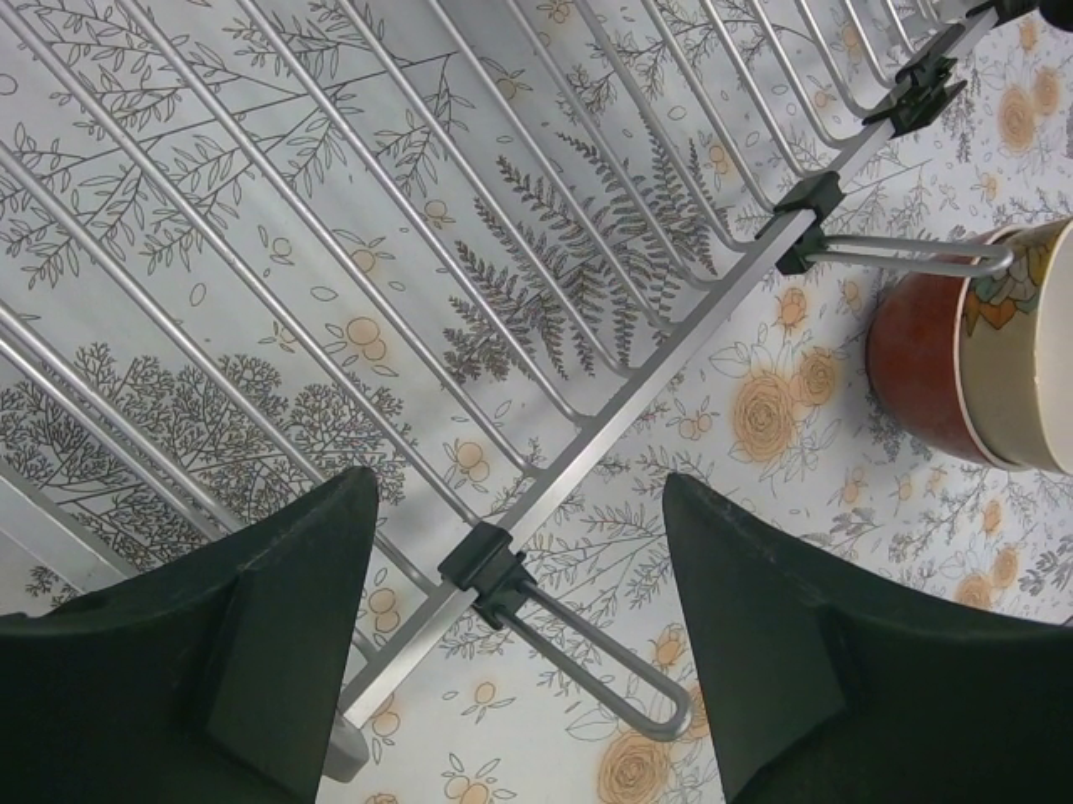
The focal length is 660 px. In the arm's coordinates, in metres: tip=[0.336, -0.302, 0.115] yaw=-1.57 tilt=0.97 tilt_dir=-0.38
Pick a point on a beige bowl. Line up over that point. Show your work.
Beige bowl: at (1015, 339)
Where the gripper would land: (389, 456)
Offset right in the picture ≈ 0.227 m
Offset up in the picture ≈ 0.047 m
Picture right, in the arm's axes = (cos(yaw), sin(yaw)) = (cos(-1.57), sin(-1.57)) = (0.001, -1.000)
Picture up, in the arm's axes = (-sin(yaw), cos(yaw)) = (1.000, 0.001)
Move = offset right · picture right + offset up · picture up = 0.227 · (0.001, -1.000) + 0.047 · (1.000, 0.001) = (0.047, -0.227) m
Goal = tip + move = (0.336, -0.302) + (0.047, -0.227) = (0.383, -0.529) m
Length of the move = √(0.047² + (-0.227)²) = 0.232 m
Lined up before the move (within 0.02 m)? 0.232 ≥ 0.02, so no
